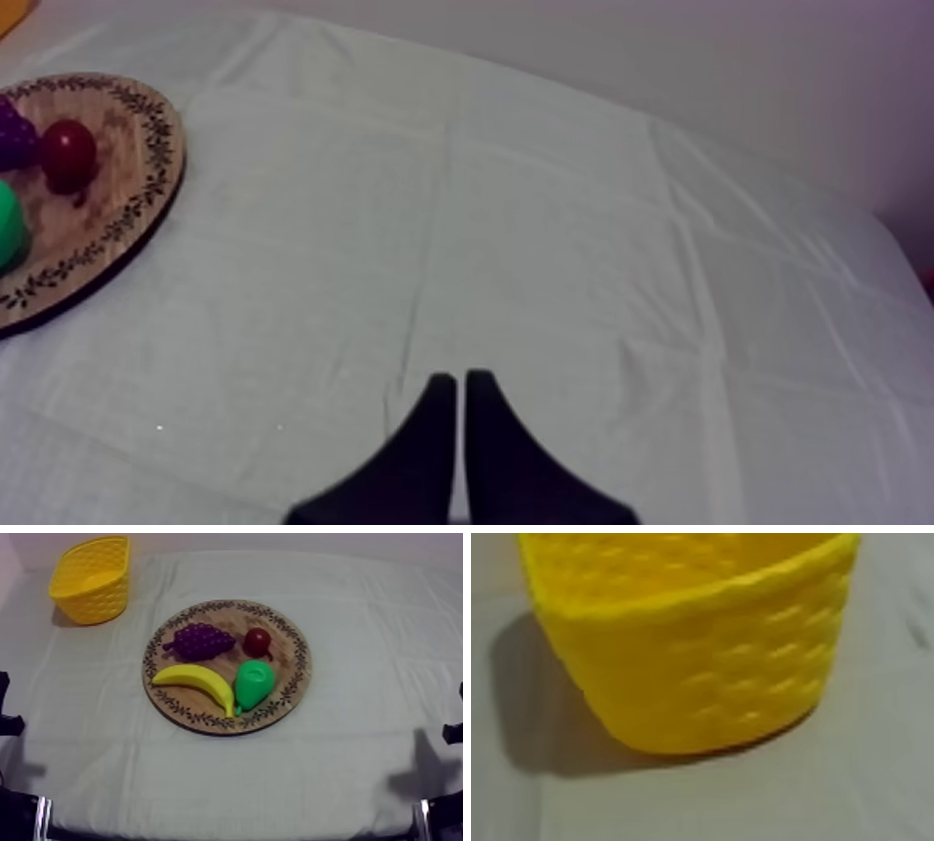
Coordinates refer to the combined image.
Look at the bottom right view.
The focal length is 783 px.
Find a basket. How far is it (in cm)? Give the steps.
Position in the image: (709, 660)
Edges: (544, 635), (852, 573)
Size in the image = √((852 − 544)² + (635 − 573)²) = 314 px
Physical size ≈ 17.3 cm
Distance = focal length × physical size ÷ size in the image = 783 × 17.3 ÷ 314 = 43.1 cm
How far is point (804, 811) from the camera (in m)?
0.41
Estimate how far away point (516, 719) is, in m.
0.53
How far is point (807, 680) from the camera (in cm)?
44.9
